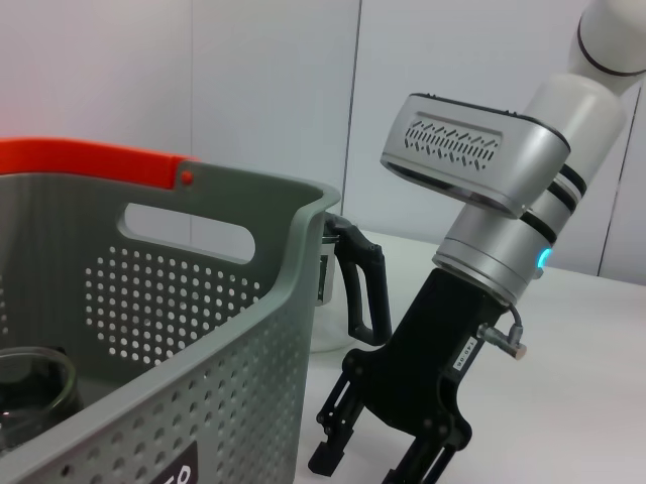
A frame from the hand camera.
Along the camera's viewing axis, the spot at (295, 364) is 35 centimetres out.
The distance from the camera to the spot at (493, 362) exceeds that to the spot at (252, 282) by 18 centimetres.
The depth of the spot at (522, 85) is 83 centimetres.
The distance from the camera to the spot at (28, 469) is 17 centimetres.
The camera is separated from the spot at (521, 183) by 29 centimetres.
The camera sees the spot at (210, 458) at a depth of 27 centimetres.
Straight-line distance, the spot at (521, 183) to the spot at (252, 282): 19 centimetres.
